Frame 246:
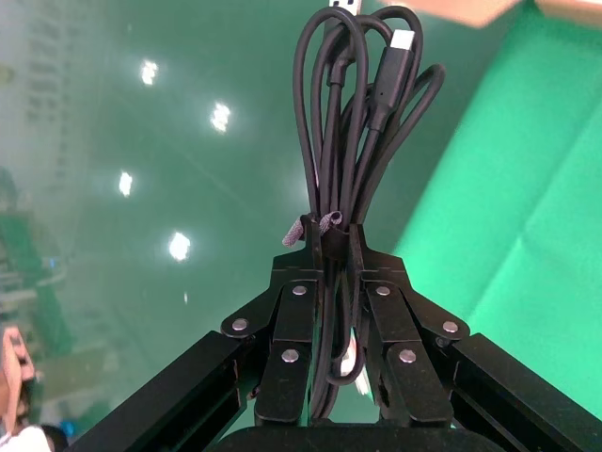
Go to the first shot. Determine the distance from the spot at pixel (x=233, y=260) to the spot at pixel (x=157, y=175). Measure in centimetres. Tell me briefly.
I get 28.8 cm.
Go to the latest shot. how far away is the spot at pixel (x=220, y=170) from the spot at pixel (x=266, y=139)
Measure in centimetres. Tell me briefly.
About 12.8 cm, straight-line.
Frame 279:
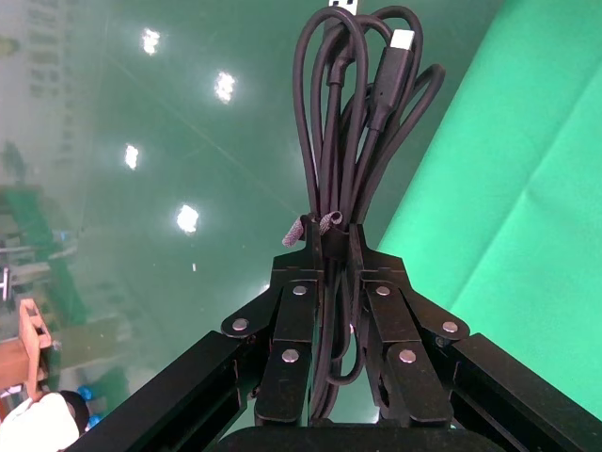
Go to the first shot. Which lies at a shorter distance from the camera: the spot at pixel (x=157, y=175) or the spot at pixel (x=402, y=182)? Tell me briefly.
The spot at pixel (x=402, y=182), it seems.
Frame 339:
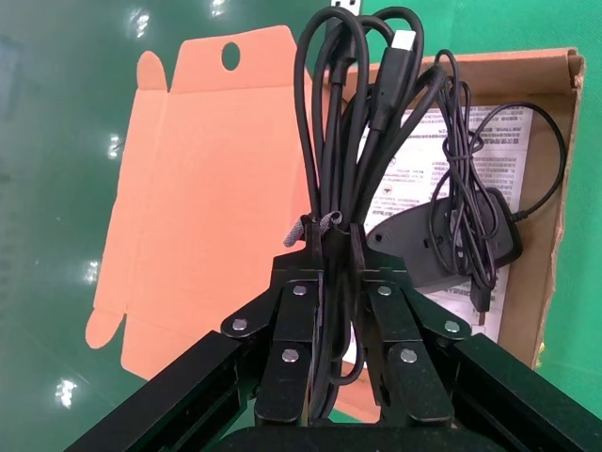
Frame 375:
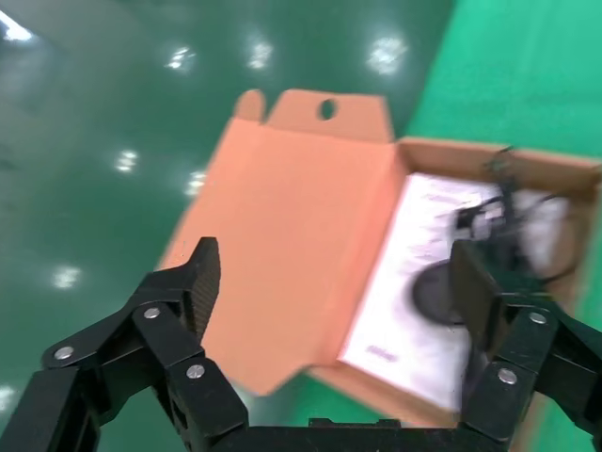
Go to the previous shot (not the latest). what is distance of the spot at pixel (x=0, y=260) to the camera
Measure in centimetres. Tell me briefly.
It's about 66.7 cm away.
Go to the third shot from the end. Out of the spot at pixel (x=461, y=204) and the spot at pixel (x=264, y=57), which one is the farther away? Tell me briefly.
The spot at pixel (x=264, y=57), it's more distant.
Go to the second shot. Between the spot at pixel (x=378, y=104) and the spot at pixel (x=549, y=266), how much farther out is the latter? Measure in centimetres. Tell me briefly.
25.4 cm more distance.
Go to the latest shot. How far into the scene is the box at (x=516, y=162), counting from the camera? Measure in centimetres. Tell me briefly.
About 33.6 cm from the camera.
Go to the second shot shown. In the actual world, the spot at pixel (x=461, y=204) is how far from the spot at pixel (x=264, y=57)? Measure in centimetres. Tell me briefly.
~37.5 cm
